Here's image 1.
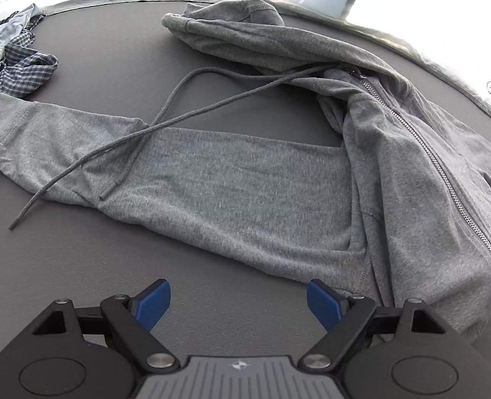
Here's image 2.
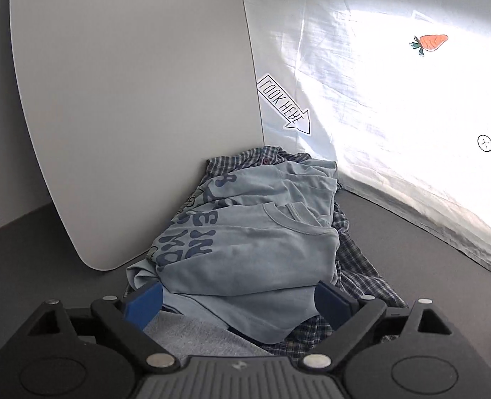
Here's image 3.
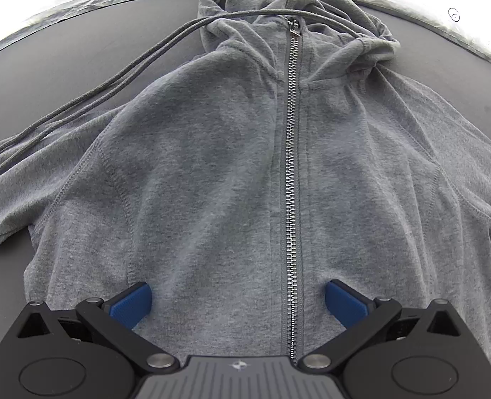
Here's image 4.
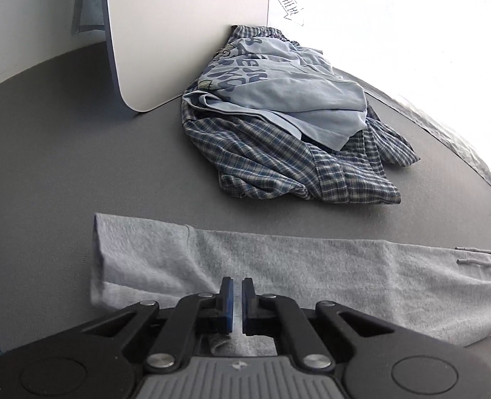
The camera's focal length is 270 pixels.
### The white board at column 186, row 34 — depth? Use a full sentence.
Seen from the camera, the white board at column 186, row 34 lies at a depth of 333 millimeters.

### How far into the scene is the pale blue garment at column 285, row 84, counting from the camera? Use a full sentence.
From the look of it, the pale blue garment at column 285, row 84 is 324 millimeters from the camera.

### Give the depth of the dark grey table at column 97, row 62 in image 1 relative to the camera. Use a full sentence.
The dark grey table at column 97, row 62 in image 1 lies at roughly 305 millimeters from the camera.

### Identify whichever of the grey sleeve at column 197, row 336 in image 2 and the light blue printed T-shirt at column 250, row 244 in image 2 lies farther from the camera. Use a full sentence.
Of the two, the grey sleeve at column 197, row 336 in image 2 and the light blue printed T-shirt at column 250, row 244 in image 2, the farther is the light blue printed T-shirt.

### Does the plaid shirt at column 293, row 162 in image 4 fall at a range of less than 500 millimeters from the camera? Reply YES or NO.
YES

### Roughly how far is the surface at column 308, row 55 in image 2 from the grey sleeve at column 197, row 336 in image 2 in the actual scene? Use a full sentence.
From the surface at column 308, row 55 in image 2 to the grey sleeve at column 197, row 336 in image 2 it is 496 millimeters.

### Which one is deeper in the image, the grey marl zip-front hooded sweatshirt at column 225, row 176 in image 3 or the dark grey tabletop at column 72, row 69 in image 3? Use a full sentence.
Given the dark grey tabletop at column 72, row 69 in image 3 and the grey marl zip-front hooded sweatshirt at column 225, row 176 in image 3, the farther one from the lens is the dark grey tabletop.

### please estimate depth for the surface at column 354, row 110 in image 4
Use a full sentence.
The z-distance from the camera to the surface at column 354, row 110 in image 4 is 335 millimeters.

